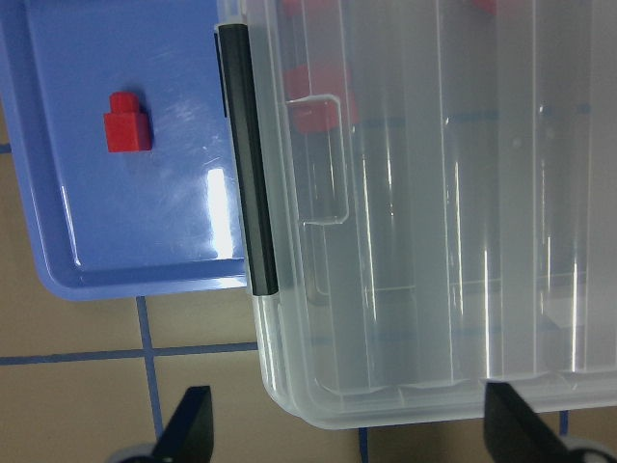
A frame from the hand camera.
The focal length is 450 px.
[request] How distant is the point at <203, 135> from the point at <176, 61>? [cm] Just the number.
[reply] 7.5
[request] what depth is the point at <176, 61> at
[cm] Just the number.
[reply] 44.2
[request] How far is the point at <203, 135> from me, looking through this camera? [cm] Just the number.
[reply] 45.6
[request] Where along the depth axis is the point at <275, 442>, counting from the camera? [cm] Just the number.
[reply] 52.9
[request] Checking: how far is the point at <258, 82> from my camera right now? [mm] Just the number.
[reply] 284
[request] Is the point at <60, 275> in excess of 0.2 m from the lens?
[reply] yes
